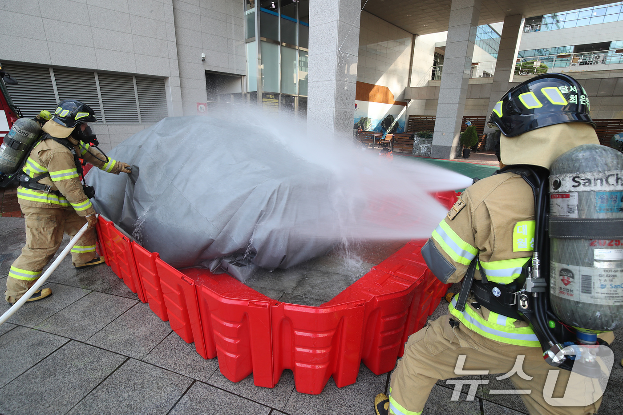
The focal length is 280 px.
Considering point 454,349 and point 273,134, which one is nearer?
point 454,349

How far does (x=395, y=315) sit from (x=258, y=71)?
12.0 meters

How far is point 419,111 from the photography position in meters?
24.5

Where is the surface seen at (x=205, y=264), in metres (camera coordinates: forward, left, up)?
(2.56, 0.97, -0.52)

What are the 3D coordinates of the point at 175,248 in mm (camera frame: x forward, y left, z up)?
(2467, 1194, -358)

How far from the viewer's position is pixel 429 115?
79.8ft

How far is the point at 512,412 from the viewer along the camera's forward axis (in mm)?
1868

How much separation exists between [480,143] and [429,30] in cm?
1029

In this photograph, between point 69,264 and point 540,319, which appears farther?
point 69,264

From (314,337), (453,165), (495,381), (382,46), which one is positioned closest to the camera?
(314,337)

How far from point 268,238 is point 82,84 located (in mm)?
9835

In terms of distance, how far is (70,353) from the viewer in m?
2.28

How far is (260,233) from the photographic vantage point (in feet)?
7.61

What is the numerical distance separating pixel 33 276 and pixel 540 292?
4.18 m

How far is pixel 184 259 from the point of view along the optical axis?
8.15ft

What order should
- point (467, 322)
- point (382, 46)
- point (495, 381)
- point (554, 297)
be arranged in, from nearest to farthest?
1. point (554, 297)
2. point (467, 322)
3. point (495, 381)
4. point (382, 46)

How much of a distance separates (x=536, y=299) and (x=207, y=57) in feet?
41.5

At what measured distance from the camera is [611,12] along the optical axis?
22.7 metres

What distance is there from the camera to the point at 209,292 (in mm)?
1844

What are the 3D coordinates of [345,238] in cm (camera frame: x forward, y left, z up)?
(298, -36, -32)

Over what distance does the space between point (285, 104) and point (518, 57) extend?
25402 mm

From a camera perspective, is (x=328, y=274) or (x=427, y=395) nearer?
(x=427, y=395)

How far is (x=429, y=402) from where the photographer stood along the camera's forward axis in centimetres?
192
